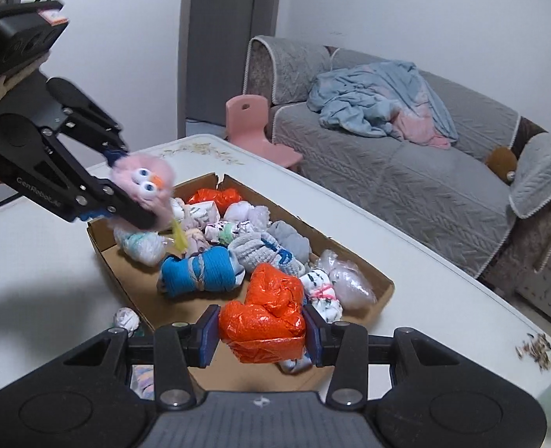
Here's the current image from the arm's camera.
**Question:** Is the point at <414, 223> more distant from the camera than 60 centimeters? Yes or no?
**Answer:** Yes

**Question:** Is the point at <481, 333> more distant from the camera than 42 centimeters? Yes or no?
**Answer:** No

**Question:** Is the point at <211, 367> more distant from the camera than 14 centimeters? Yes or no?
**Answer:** Yes

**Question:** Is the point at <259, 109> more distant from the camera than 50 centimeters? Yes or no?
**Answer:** Yes

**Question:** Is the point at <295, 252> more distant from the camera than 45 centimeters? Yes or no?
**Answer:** No

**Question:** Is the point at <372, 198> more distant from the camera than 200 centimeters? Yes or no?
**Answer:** No

